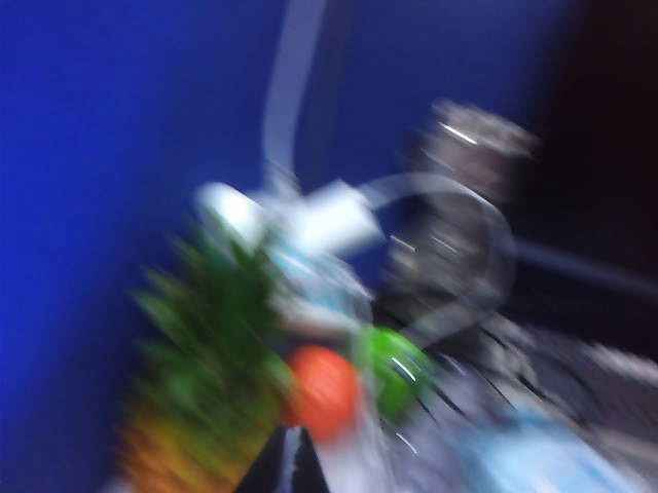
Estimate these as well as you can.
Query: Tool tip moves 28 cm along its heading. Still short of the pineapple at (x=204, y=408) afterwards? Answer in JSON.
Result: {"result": false}
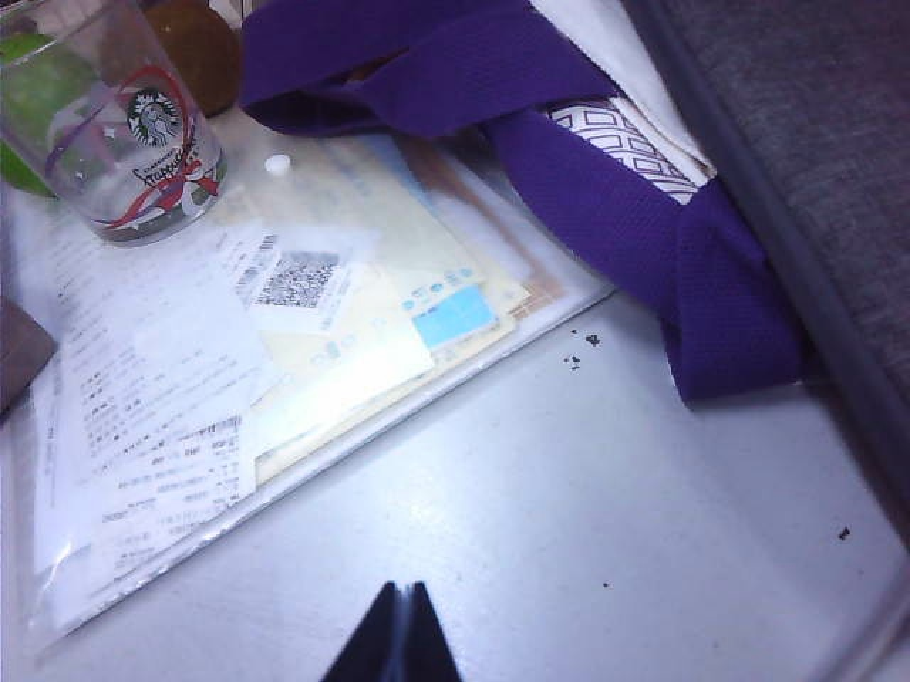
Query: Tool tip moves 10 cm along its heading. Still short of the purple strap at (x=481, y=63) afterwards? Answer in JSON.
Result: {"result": true}
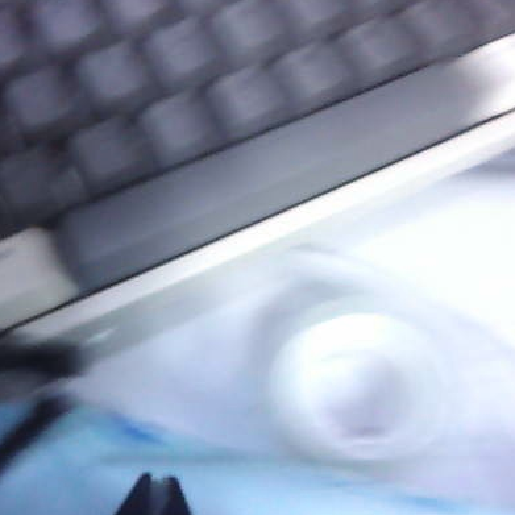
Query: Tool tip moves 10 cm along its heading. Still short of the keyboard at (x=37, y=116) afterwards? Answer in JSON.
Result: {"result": false}
